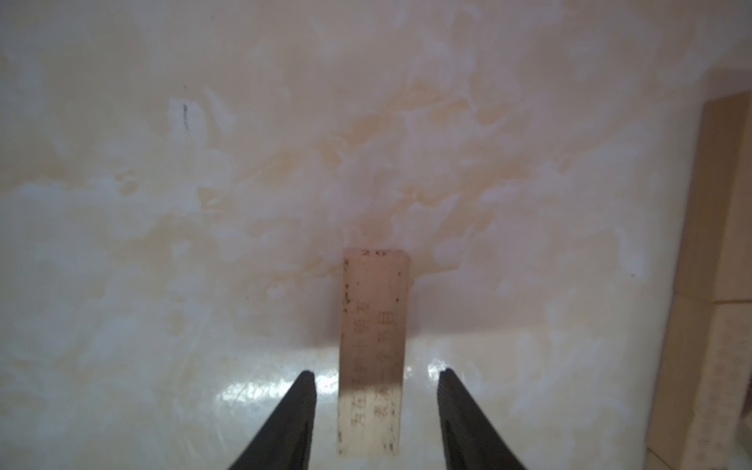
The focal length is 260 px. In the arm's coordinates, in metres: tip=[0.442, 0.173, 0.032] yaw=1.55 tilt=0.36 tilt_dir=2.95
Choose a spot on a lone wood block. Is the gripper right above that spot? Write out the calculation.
Lone wood block: pixel (371, 309)
Spot straight below the gripper: (373, 377)
Offset right in the picture ~ -0.001 m
Offset up in the picture ~ 0.026 m
Picture right, in the arm's axes = (cos(yaw), sin(yaw)) = (cos(1.55), sin(1.55)) = (0.021, 1.000)
Picture up, in the arm's axes = (-sin(yaw), cos(yaw)) = (-1.000, 0.021)
Move = offset right * picture right + offset up * picture up = -0.001 * (0.021, 1.000) + 0.026 * (-1.000, 0.021) = (-0.026, 0.000) m
New position = tip + move = (0.442, 0.173) + (-0.026, 0.000) = (0.416, 0.173) m
Distance to move = sqrt((-0.026)**2 + 0.000**2) = 0.026 m
Lined up (within 0.02 m)? 0.026 >= 0.02, so no
